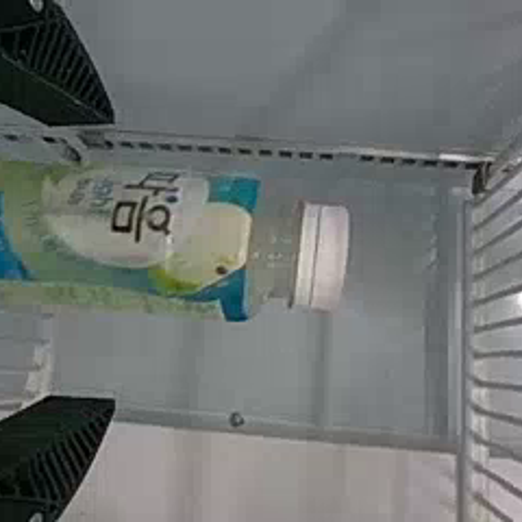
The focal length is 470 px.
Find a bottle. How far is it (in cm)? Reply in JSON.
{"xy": [177, 242], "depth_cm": 15.5}
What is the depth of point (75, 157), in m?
0.329
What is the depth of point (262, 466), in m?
0.303
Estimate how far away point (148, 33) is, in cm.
22.1
